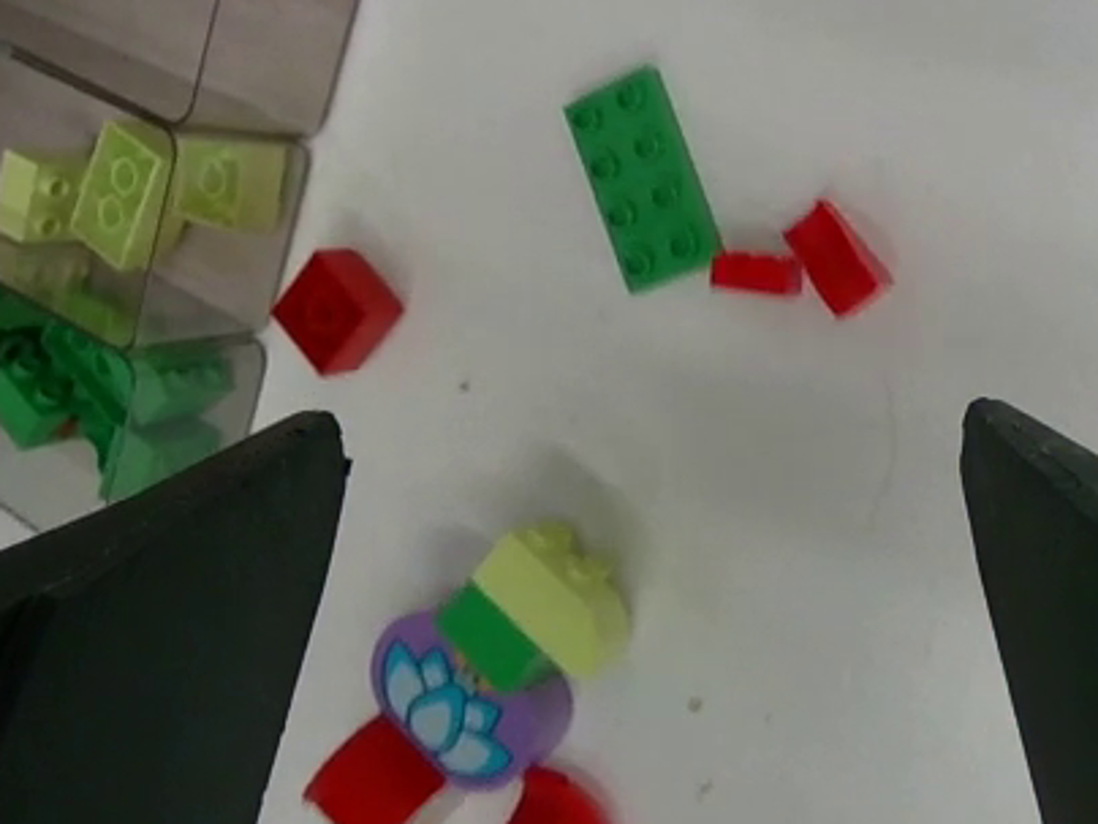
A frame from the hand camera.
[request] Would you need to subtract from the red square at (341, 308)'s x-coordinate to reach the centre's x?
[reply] no
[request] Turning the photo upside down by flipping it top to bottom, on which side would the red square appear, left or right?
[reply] left
